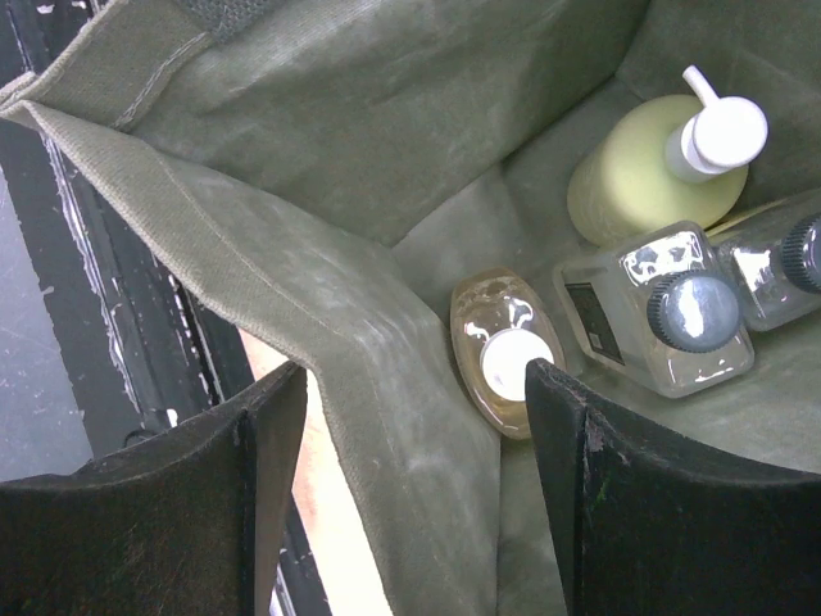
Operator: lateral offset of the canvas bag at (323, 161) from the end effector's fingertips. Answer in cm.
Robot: left by 4.5
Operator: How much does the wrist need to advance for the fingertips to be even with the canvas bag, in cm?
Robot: 13.1
